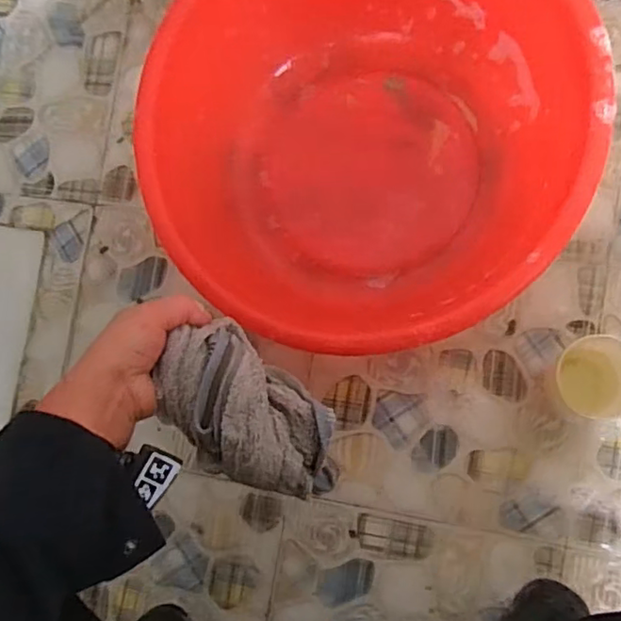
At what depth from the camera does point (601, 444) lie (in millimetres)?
606

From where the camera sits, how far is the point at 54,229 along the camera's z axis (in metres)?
0.769

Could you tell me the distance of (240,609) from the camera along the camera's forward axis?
0.637 metres

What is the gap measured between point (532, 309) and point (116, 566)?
18.87 inches

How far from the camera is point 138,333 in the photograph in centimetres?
41.1

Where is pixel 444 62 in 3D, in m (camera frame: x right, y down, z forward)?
(0.150, -0.272, 0.694)

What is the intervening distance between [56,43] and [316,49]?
0.360 m

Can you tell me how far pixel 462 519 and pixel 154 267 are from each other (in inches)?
17.97

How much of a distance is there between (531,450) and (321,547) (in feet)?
0.823

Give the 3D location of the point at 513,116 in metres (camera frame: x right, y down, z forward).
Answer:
(0.217, -0.203, 0.657)

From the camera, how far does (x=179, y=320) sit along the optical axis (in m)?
0.437

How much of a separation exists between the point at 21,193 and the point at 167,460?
1.755ft

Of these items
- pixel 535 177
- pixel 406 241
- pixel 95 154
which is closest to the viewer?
pixel 535 177

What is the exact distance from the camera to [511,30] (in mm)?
621

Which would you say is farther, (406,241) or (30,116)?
(30,116)

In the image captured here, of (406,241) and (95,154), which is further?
(95,154)

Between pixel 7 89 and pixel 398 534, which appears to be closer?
pixel 398 534

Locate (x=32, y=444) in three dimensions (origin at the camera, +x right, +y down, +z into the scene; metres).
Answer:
(-0.165, 0.081, 0.352)

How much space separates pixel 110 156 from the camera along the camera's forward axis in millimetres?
767

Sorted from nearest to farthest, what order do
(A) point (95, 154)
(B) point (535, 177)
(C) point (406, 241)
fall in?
(B) point (535, 177)
(C) point (406, 241)
(A) point (95, 154)

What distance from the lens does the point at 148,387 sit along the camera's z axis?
1.377 ft

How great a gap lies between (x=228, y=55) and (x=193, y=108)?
73 millimetres

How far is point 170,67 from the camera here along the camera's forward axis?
0.616m
